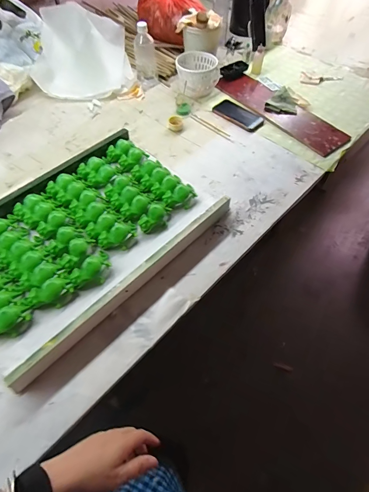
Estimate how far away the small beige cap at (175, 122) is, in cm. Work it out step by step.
Edge pixels: (175, 115), (175, 132)
Physical span across the line of sight ≈ 5.4 cm
Span in pixels = 132 − 115 = 17 px
Focal length ≈ 310 px
Depth = focal length × physical span ÷ span in pixels = 310 × 5.4 ÷ 17 = 98.5 cm
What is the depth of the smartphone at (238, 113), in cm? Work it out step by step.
Edge pixels: (216, 104), (260, 127)
Physical span across the line of sight ≈ 16.2 cm
Span in pixels = √((260 − 216)² + (127 − 104)²) = 50 px
Depth = focal length × physical span ÷ span in pixels = 310 × 16.2 ÷ 50 = 100.4 cm
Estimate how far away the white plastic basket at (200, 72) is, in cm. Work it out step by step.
Edge pixels: (195, 50), (195, 99)
Physical span across the line of sight ≈ 16.8 cm
Span in pixels = 99 − 50 = 49 px
Depth = focal length × physical span ÷ span in pixels = 310 × 16.8 ÷ 49 = 106.3 cm
